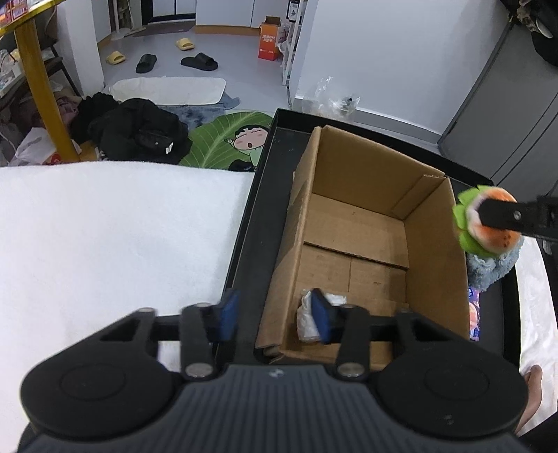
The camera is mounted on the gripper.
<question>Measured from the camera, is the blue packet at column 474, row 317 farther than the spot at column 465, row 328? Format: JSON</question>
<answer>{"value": true}</answer>
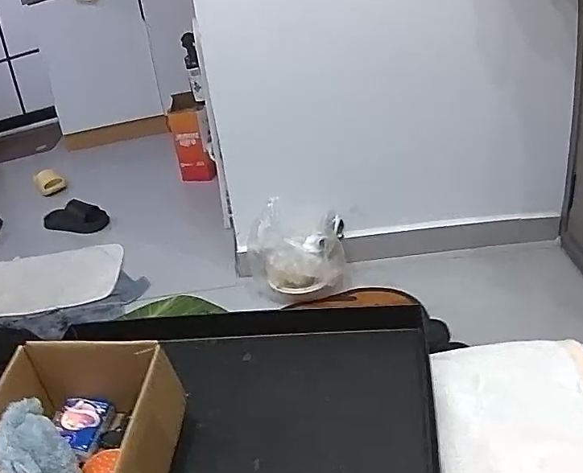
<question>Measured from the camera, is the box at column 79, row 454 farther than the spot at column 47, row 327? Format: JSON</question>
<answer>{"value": false}</answer>
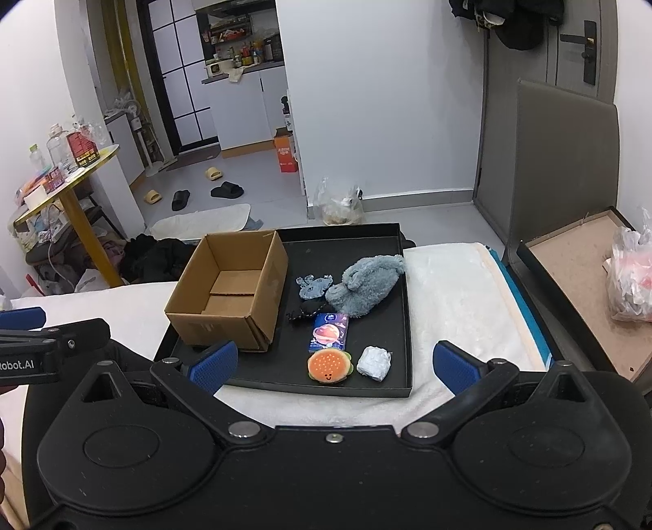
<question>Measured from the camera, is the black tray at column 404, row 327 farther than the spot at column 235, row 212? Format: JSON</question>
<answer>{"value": false}</answer>
